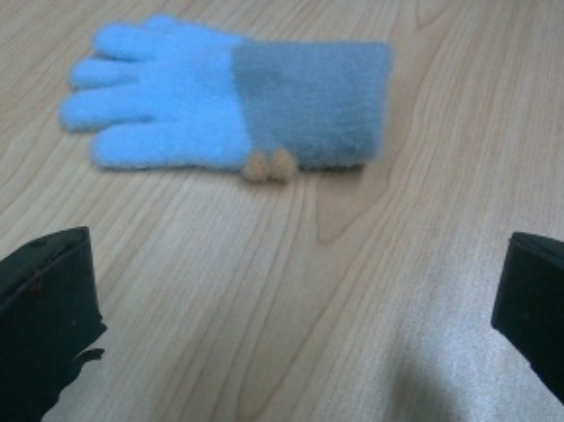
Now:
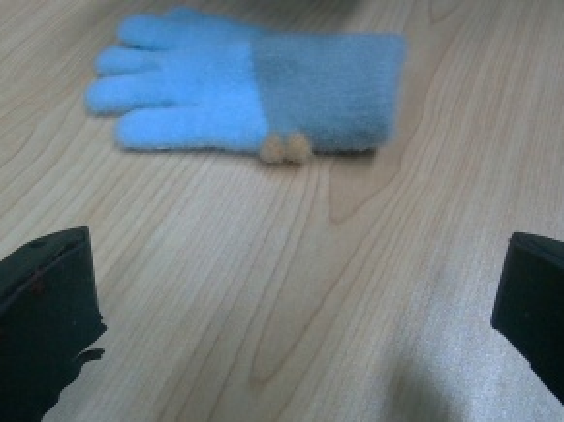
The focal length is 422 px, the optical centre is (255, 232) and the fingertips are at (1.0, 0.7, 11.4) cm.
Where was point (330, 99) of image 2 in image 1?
[315, 114]
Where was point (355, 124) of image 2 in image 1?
[341, 140]
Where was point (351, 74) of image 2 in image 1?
[336, 86]
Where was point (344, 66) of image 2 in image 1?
[328, 78]
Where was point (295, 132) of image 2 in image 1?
[280, 148]
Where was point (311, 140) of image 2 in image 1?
[296, 156]
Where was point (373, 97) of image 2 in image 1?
[359, 111]
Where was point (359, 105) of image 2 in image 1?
[345, 119]
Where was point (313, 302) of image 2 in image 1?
[301, 331]
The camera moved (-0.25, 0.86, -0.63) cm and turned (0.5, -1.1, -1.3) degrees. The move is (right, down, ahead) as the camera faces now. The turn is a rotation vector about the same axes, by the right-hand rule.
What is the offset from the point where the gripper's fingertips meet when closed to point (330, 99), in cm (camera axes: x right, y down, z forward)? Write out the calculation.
In image 1: (315, 114)
Lens distortion: small
With the camera's turn undone = (315, 114) rotated by (-0.5, 1.1, 1.3) degrees = (326, 119)
Disparity in y = 119 − 99 = 20 px
Pixels from centre = 119 − 232 = -113 px
Depth = (focal length × move down − pixels from centre × move ahead) ÷ disparity = (422 × 0.86 − (-113) × (-0.63)) ÷ 20 = (362.92 − 71.19) ÷ 20 = 291.73 ÷ 20 = 14.6 cm
Right of the camera = (x − centre x) × depth ÷ focal length = (330 − 255) × 14.6 ÷ 422 = 2.6 cm
Down from the camera = (y − centre y) × depth ÷ focal length = (99 − 232) × 14.6 ÷ 422 = -4.6 cm
Offset = (right, down, depth) − fingertips = (2.6, -4.6, 14.6) − (1.0, 0.7, 11.4) = (1.6, -5.3, 3.2) cm
Between the fingers? no
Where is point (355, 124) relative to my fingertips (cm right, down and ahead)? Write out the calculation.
In image 1: (341, 140)
Lens distortion: small
With the camera's turn undone = (341, 140) rotated by (-0.5, 1.1, 1.3) degrees = (351, 146)
Disparity in y = 146 − 124 = 22 px
Pixels from centre = 146 − 232 = -86 px
Depth = (focal length × move down − pixels from centre × move ahead) ÷ disparity = (422 × 0.86 − (-86) × (-0.63)) ÷ 22 = (362.92 − 54.18) ÷ 22 = 308.74 ÷ 22 = 14.0 cm
Right of the camera = (x − centre x) × depth ÷ focal length = (355 − 255) × 14.0 ÷ 422 = 3.3 cm
Down from the camera = (y − centre y) × depth ÷ focal length = (124 − 232) × 14.0 ÷ 422 = -3.6 cm
Offset = (right, down, depth) − fingertips = (3.3, -3.6, 14.0) − (1.0, 0.7, 11.4) = (2.3, -4.3, 2.6) cm
Between the fingers? no
